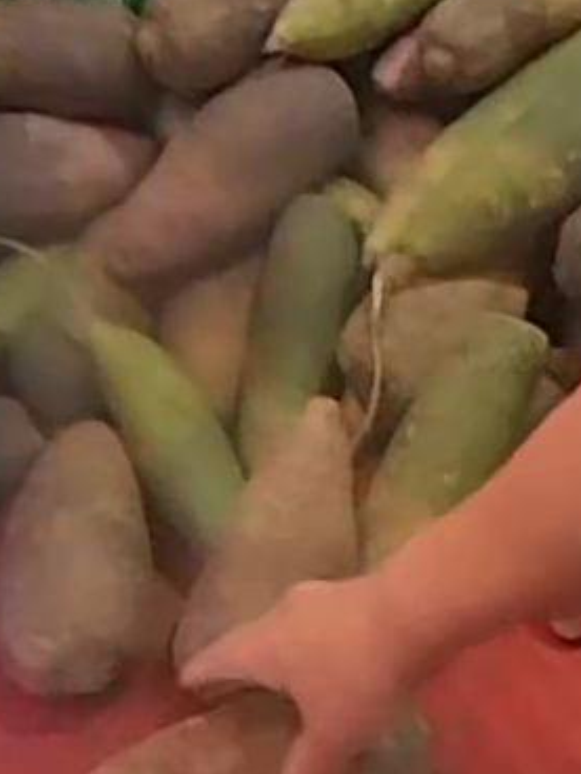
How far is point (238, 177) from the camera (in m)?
0.822
